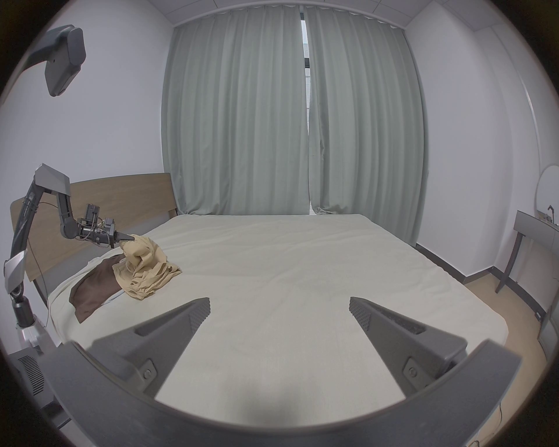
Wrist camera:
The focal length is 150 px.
[request] How much distance separates the camera from the point at (x=216, y=187)?
[reply] 1.404 m.
[request] Give me the range from the camera to the point at (x=406, y=310).
[reply] Depth: 0.335 m.
[request] The point at (x=406, y=310) and the point at (x=303, y=190): distance?
[reply] That's roughly 1.234 m.
[request] Distance from camera to the point at (x=303, y=190): does it exceed 2.4 m? Reply YES or NO.
[reply] NO
[request] Camera-wise, the point at (x=161, y=231) or the point at (x=269, y=108), which is closer?
[reply] Going with the point at (x=161, y=231).
[request] Camera-to-point at (x=355, y=169) range?
[reply] Approximately 1.297 m.
[request] If I'm looking through this camera, how far away is the point at (x=205, y=91)?
[reply] It's roughly 1.103 m from the lens.
